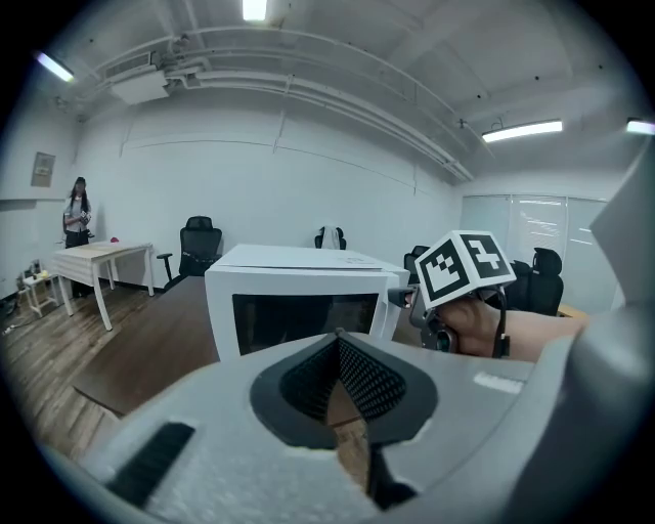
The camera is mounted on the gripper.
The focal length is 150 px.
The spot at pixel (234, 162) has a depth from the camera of 163cm.
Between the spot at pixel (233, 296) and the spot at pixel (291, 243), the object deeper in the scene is the spot at pixel (291, 243).
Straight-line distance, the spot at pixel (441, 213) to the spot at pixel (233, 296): 390cm.
